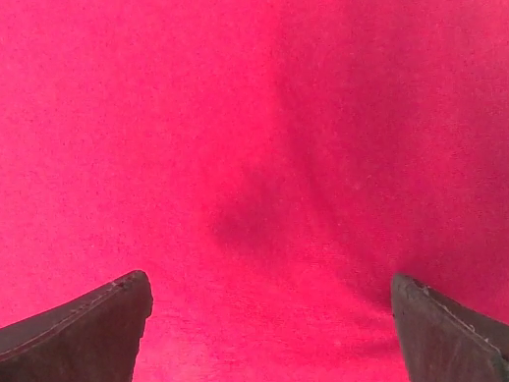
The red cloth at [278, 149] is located 0.048 m from the end effector's fingertips.
